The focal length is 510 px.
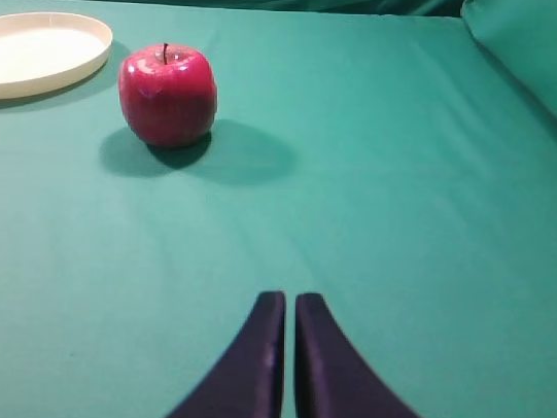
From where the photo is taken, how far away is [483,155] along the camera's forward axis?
1.340ft

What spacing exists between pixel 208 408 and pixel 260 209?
0.283m

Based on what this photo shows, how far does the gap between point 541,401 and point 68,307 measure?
251 millimetres

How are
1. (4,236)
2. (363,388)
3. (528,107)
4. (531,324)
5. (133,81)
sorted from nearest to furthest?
(363,388) < (531,324) < (4,236) < (133,81) < (528,107)

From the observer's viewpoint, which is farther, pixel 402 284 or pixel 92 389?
pixel 402 284

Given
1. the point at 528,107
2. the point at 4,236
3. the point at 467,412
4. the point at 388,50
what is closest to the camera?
the point at 467,412

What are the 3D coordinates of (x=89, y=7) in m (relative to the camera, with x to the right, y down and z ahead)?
(-0.248, -0.264, 0.663)

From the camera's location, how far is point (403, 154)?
40.9cm

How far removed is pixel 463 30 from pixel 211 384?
2.087ft

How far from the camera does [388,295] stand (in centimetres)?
29.9

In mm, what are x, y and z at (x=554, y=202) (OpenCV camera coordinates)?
(198, -5, 365)

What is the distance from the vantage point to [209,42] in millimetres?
581

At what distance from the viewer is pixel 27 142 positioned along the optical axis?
41.9 cm

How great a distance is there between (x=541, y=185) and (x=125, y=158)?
1.047ft

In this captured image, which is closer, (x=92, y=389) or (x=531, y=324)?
(x=92, y=389)

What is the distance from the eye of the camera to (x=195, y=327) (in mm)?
281

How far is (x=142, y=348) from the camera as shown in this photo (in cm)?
27.1

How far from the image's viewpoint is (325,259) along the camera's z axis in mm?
320

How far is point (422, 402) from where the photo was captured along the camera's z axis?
24.9 centimetres

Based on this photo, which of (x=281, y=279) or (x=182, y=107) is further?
(x=182, y=107)

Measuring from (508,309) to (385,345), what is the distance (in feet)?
0.254

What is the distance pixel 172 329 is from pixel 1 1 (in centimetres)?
60.9

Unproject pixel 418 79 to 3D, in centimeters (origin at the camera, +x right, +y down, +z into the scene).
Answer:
(14.3, -13.2, 51.3)
